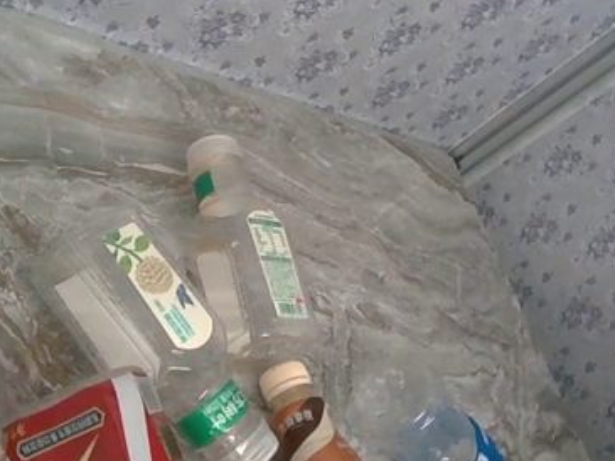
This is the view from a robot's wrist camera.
Q1. Estimate the camera's range to the blue-labelled bottle.
A1. 0.456 m

Q2. Quick check: how far is the spot at pixel (516, 396) from the spot at pixel (248, 44)?
A2. 0.422 m

Q3. Depth estimate for the spot at pixel (400, 391), please.
A3. 0.535 m

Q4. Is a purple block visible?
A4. no

